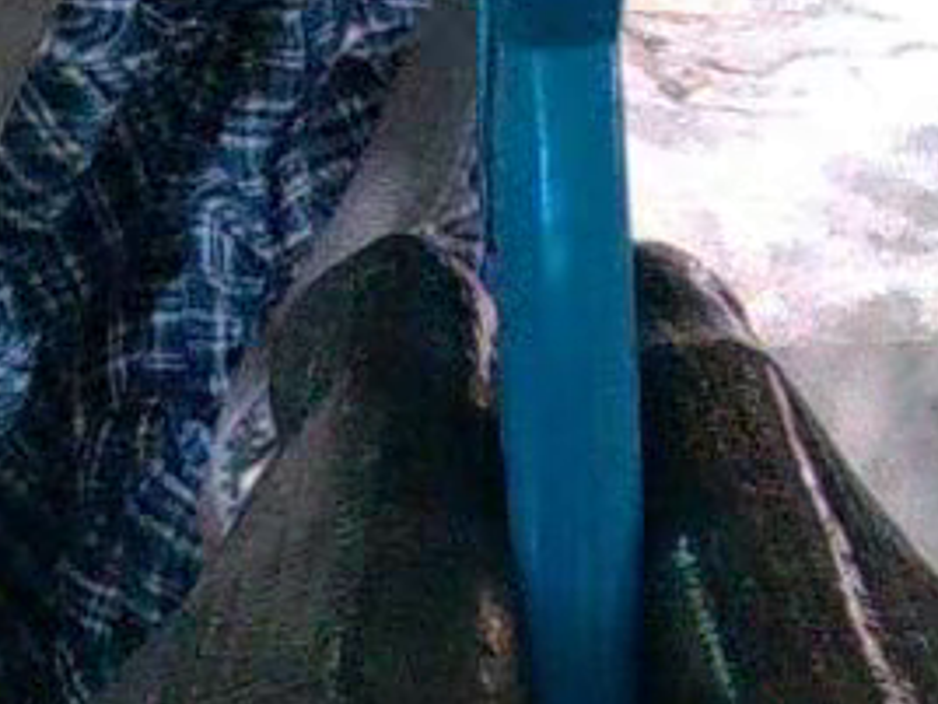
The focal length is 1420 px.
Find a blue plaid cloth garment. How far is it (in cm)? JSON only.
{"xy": [120, 134], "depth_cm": 18.8}
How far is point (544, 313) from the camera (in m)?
0.066
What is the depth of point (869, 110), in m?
1.152
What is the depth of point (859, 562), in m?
0.064
